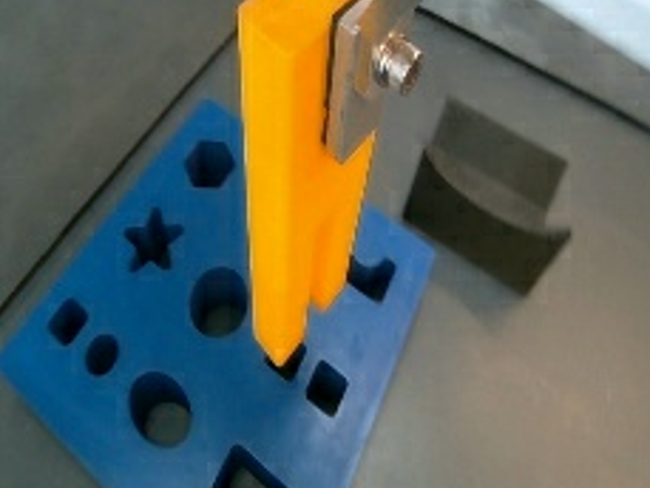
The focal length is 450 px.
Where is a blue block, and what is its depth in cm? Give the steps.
Pixel: (134, 341)
Edge pixels: (92, 240), (361, 449)
Size in the image = √((361 - 92)² + (449 - 240)²) = 341 px
Physical size ≈ 22.4 cm
Depth = focal length · physical size / size in the image = 450 · 22.4 / 341 = 29.6 cm
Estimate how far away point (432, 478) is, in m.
0.32
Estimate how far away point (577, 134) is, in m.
0.47
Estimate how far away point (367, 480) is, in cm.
31.6
